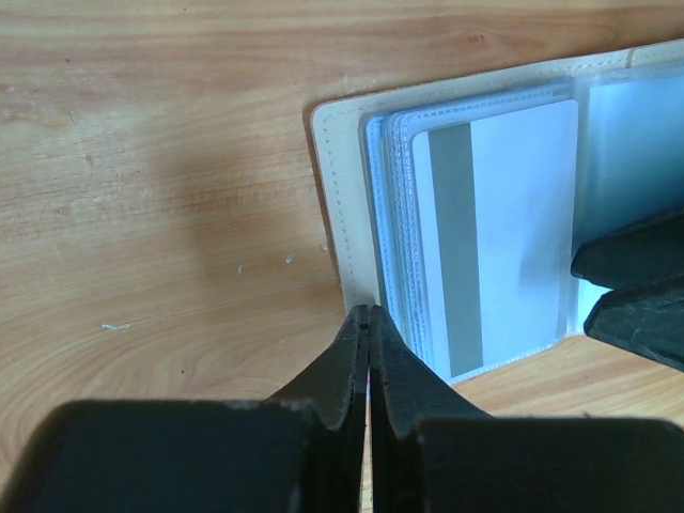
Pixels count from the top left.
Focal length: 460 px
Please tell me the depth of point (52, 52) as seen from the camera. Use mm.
Approximately 108 millimetres
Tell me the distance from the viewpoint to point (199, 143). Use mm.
Approximately 123 millimetres
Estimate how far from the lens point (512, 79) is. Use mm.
Approximately 138 millimetres
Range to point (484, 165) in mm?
Approximately 130 millimetres
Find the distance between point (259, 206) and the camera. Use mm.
Approximately 133 millimetres
